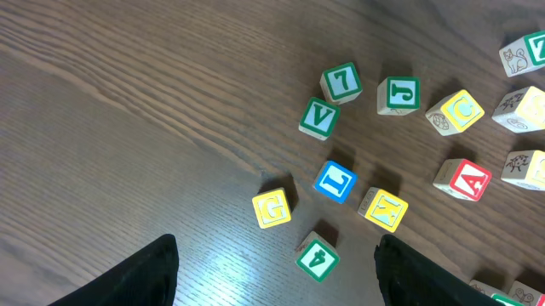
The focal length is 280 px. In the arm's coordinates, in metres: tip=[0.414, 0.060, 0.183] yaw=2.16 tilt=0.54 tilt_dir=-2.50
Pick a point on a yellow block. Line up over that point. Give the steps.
Yellow block: at (271, 207)
Going straight down, the gripper lands at: (279, 204)
Offset right in the picture ≈ -0.007 m
Offset up in the picture ≈ -0.002 m
Picture right, in the arm's axes = (cos(yaw), sin(yaw)) = (cos(2.16), sin(2.16)) = (-0.556, 0.831)
Picture up, in the arm's axes = (-sin(yaw), cos(yaw)) = (-0.831, -0.556)
Move = offset right · picture right + offset up · picture up = -0.007 · (-0.556, 0.831) + (-0.002) · (-0.831, -0.556) = (0.006, -0.005) m
Goal = tip + move = (0.414, 0.060) + (0.006, -0.005) = (0.420, 0.055) m
Distance to move = √(0.006² + (-0.005)²) = 0.008 m
Lined up to begin with (within 0.02 m)? 0.008 < 0.02, so yes
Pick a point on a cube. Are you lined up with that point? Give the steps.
Cube: at (462, 178)
Going straight down, the gripper lands at: (279, 204)
Offset right in the picture ≈ 0.164 m
Offset up in the picture ≈ 0.025 m
Picture right, in the arm's axes = (cos(yaw), sin(yaw)) = (cos(2.16), sin(2.16)) = (-0.556, 0.831)
Picture up, in the arm's axes = (-sin(yaw), cos(yaw)) = (-0.831, -0.556)
Move = offset right · picture right + offset up · picture up = 0.164 · (-0.556, 0.831) + 0.025 · (-0.831, -0.556) = (-0.112, 0.122) m
Goal = tip + move = (0.414, 0.060) + (-0.112, 0.122) = (0.302, 0.182) m
Distance to move = √((-0.112)² + 0.122²) = 0.166 m
Lined up (within 0.02 m)? 0.166 ≥ 0.02, so no
